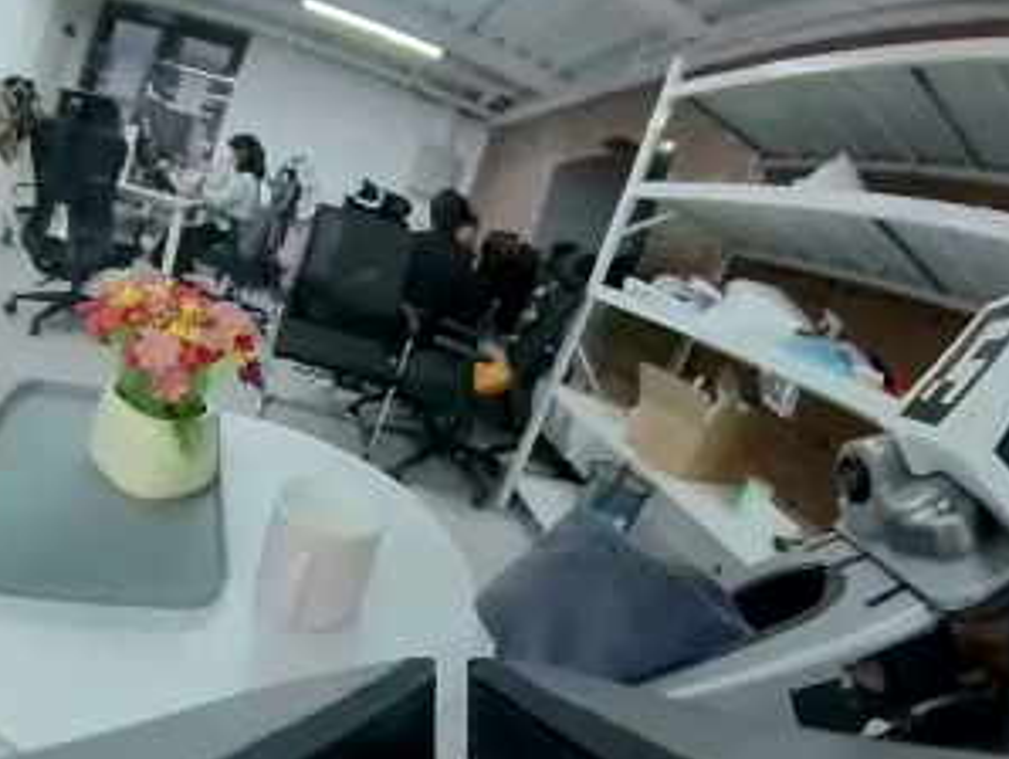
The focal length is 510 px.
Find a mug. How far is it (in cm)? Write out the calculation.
Position in the image: (323, 557)
Edges: (265, 543), (370, 570)
Apparent size = √((370 - 265)² + (570 - 543)²) = 108 px
Real size ≈ 7.6 cm
Depth = focal length × real size / apparent size = 510 × 7.6 / 108 = 35.9 cm
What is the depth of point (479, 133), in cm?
512.5
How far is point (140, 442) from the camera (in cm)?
38.3
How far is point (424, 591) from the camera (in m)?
0.445
